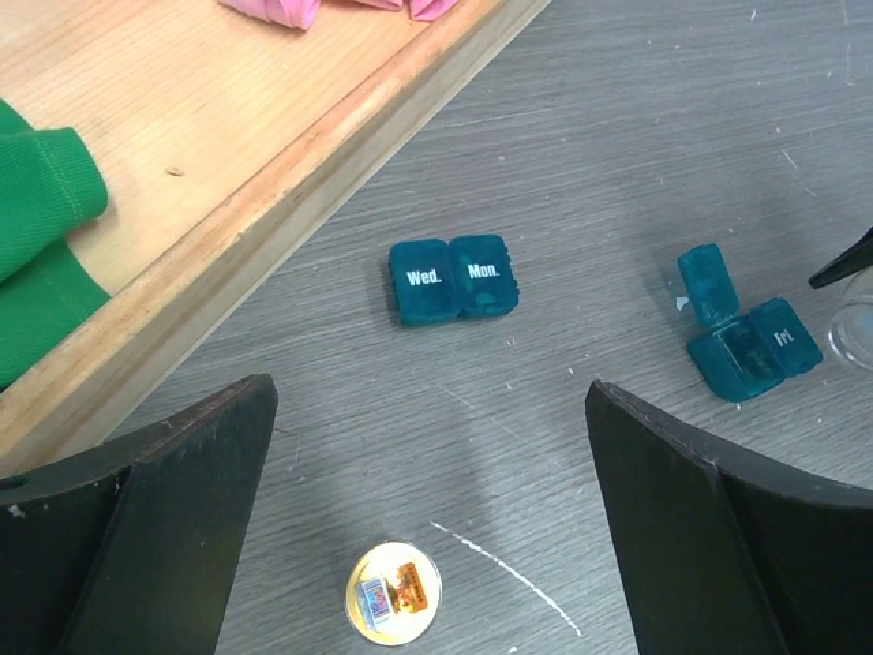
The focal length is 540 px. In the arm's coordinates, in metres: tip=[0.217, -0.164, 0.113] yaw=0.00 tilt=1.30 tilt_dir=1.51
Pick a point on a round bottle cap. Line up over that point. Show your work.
Round bottle cap: at (393, 592)
Going straight down, the gripper lands at: (387, 455)
Gap right in the image ≈ 0.003 m
Gap up in the image ≈ -0.055 m
Image right, in the arm's axes = (cos(yaw), sin(yaw)) = (cos(0.00), sin(0.00)) = (1.000, 0.000)
Image up, in the arm's axes = (-sin(yaw), cos(yaw)) = (0.000, 1.000)
Move = gap right × image right + gap up × image up = 0.003 × (1.000, 0.000) + (-0.055) × (0.000, 1.000) = (0.003, -0.055) m
New position = tip + move = (0.217, -0.164) + (0.003, -0.055) = (0.220, -0.219) m
Length of the move = √(0.003² + (-0.055)²) = 0.055 m
Lined up already (within 0.02 m)? 0.055 ≥ 0.02, so no
